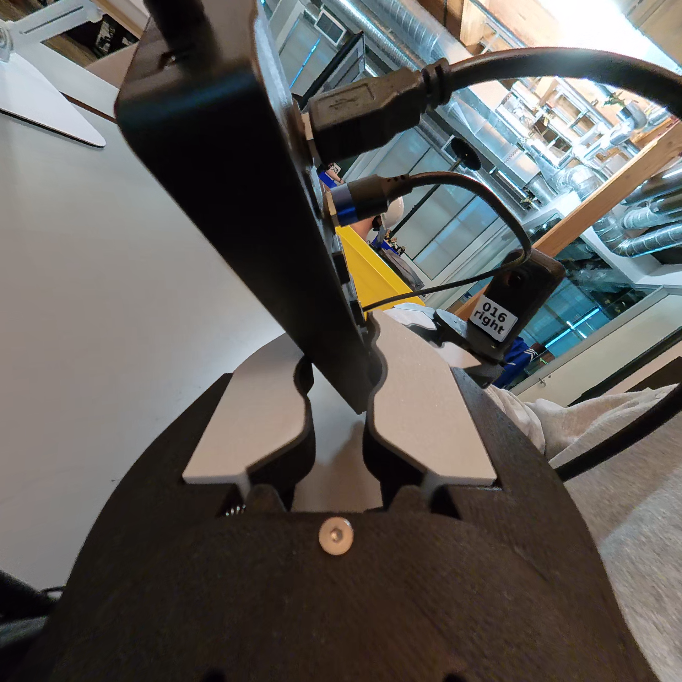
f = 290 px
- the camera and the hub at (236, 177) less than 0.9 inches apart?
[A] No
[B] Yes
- A
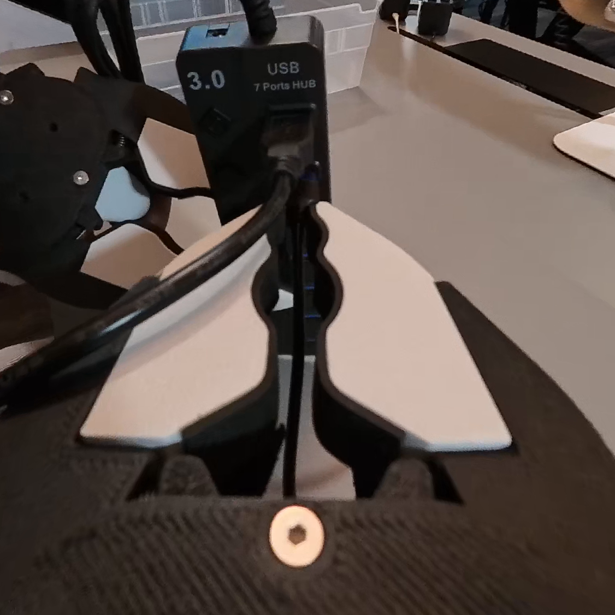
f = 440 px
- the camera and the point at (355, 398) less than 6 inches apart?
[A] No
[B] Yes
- B
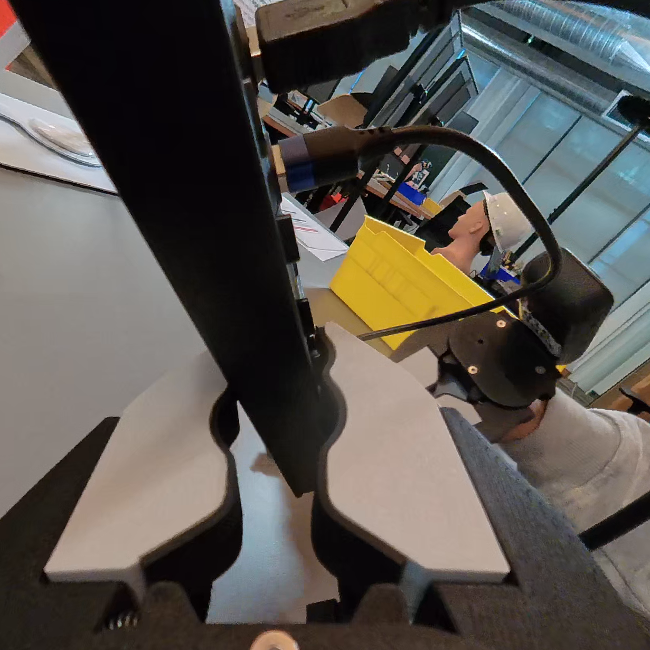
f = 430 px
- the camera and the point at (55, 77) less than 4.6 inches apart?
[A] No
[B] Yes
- B
